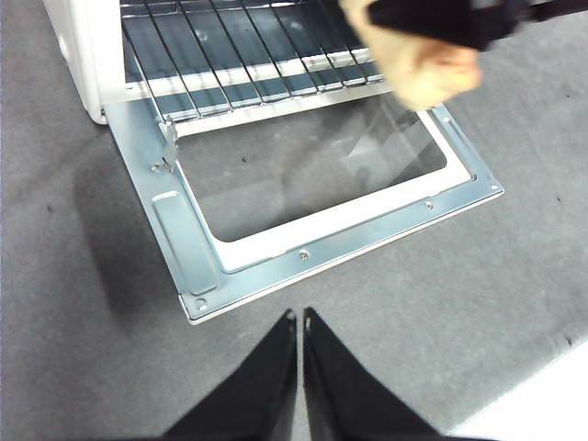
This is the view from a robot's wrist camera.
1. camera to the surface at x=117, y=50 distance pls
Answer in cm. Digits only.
24.5
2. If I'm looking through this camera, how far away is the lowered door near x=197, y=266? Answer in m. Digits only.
0.255
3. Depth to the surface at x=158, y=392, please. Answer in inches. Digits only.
10.2
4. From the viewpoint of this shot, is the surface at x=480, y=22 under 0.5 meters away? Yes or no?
Yes
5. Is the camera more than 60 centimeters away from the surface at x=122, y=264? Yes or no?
No
